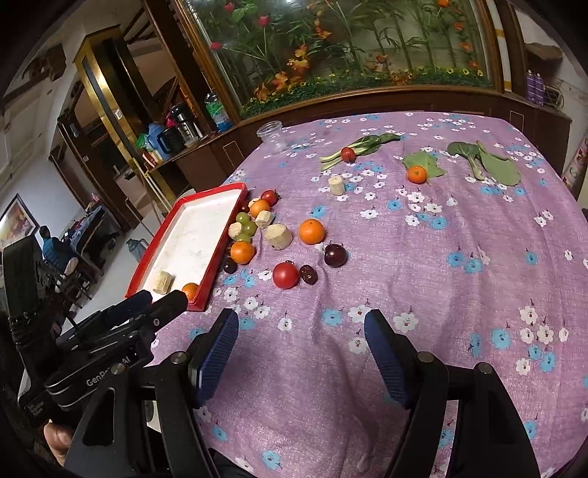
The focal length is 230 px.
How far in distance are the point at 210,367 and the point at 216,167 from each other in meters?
1.701

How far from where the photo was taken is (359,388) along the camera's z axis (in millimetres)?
177

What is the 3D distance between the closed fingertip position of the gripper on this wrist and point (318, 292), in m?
0.134

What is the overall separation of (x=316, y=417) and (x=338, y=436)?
1.15 inches

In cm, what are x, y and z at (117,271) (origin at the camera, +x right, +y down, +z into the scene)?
(-241.7, 25.1, 227.4)

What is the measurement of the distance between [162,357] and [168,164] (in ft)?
7.208

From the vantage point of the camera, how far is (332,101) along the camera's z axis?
112.2cm

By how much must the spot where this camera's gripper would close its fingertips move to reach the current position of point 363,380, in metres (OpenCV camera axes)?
(0.058, 0.082, 0.053)

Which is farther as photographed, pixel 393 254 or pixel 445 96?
pixel 445 96

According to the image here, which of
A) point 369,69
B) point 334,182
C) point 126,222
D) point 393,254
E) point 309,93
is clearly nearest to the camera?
point 393,254

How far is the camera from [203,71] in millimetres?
1112

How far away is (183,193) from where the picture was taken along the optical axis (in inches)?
79.56

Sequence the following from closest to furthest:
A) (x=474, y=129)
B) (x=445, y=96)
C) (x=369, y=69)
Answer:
(x=474, y=129)
(x=445, y=96)
(x=369, y=69)

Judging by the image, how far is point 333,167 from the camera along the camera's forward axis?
1.490 ft

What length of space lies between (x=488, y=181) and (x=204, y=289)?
0.502 meters

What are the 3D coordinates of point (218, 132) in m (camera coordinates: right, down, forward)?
(-0.601, -0.886, 1.421)

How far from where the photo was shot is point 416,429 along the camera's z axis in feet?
0.137

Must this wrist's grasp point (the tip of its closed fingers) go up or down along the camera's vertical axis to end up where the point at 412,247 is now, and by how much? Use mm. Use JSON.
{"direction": "up", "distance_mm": 43}

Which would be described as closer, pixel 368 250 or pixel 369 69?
pixel 368 250

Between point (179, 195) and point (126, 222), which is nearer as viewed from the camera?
point (179, 195)

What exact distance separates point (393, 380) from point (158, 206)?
2514mm

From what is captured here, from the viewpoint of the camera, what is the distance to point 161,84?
55.40 inches

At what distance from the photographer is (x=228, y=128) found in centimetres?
138.8

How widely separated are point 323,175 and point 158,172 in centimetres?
205.4

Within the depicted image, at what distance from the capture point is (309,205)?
38.6 centimetres

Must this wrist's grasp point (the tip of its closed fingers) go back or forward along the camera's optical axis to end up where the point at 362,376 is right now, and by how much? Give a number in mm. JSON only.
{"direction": "forward", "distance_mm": 55}

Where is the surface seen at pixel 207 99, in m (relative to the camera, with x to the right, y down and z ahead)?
(-0.644, -1.063, 1.212)
